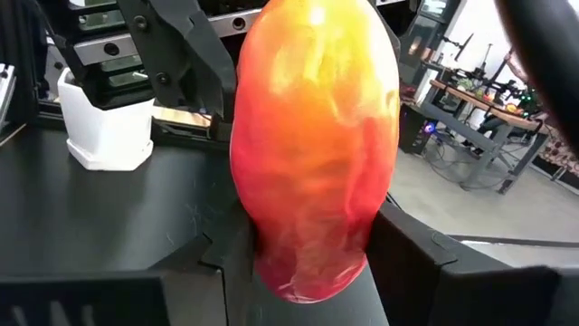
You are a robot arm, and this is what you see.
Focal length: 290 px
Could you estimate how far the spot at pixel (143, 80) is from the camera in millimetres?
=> About 159mm
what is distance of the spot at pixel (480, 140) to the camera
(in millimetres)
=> About 2884mm
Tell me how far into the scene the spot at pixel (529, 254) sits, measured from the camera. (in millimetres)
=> About 2241mm
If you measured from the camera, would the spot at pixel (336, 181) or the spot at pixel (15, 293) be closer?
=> The spot at pixel (15, 293)
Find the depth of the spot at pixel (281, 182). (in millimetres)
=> About 78mm
